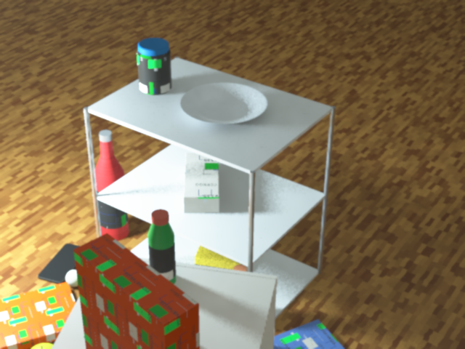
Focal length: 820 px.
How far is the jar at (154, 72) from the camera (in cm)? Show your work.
True size ≈ 12.2 cm
Edge pixels: (153, 37), (155, 94)
Apparent size = √((155 - 153)² + (94 - 37)²) = 57 px
Distance = focal length × true size / apparent size = 820 × 12.2 / 57 = 175.5 cm
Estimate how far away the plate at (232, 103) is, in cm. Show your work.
True size ≈ 18.3 cm
Edge pixels: (180, 103), (267, 103)
Apparent size = 267 - 180 = 87 px
Distance = focal length × true size / apparent size = 820 × 18.3 / 87 = 172.5 cm
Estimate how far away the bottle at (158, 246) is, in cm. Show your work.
True size ≈ 4.5 cm
Edge pixels: (148, 247), (175, 246)
Apparent size = √((175 - 148)² + (247 - 246)²) = 27 px
Distance = focal length × true size / apparent size = 820 × 4.5 / 27 = 136.7 cm
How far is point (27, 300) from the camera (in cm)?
188.4
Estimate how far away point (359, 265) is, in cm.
203.7
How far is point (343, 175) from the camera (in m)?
2.377
